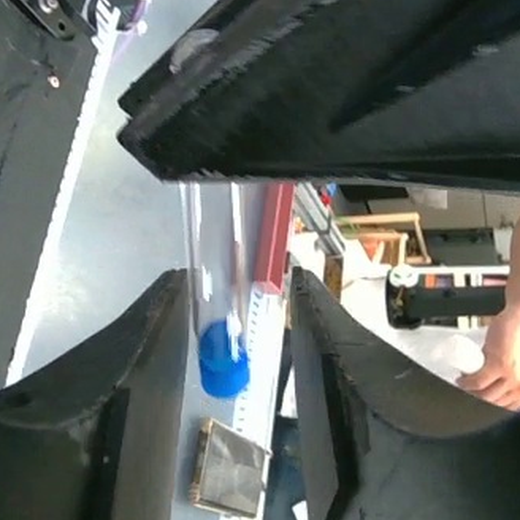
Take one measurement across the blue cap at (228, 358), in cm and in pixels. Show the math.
Actual span ≈ 1.1 cm
Edges: (200, 362), (247, 356)
Apparent span = sqrt((247 - 200)^2 + (362 - 356)^2) = 47 px
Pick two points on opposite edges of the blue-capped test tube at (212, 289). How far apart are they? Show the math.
Actual span ≈ 1.3 cm
Edges: (191, 291), (248, 287)
Apparent span = sqrt((248 - 191)^2 + (291 - 287)^2) = 57 px
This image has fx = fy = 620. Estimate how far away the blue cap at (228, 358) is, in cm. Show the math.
Depth = focal length * actual span / apparent span = 620 * 1.1 / 47 = 14.5 cm
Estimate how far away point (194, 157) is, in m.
0.108
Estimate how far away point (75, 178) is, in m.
0.444
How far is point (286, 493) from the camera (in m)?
0.940
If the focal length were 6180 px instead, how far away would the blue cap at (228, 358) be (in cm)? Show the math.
Depth = focal length * actual span / apparent span = 6180 * 1.1 / 47 = 144.6 cm
